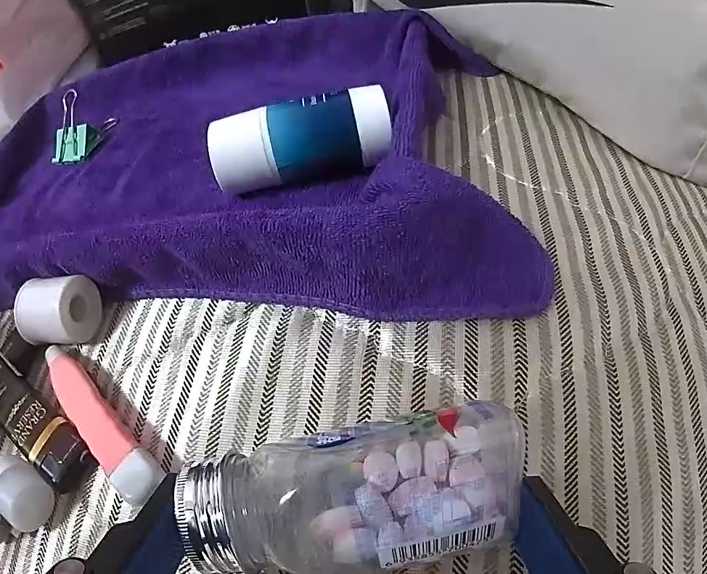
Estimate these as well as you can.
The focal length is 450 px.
### Where along the depth axis is point 411,429, counting from the camera?
(a) 6 cm
(b) 10 cm
(c) 18 cm
(d) 3 cm
b

### Between point 410,6 and point 17,166, which is nearer the lens?
(a) point 410,6
(b) point 17,166
a

### Say which is nearer to the lens: point 92,308 or point 324,234.
(a) point 92,308
(b) point 324,234
b

### More than 12 cm between the camera and point 144,146?
(a) No
(b) Yes
b

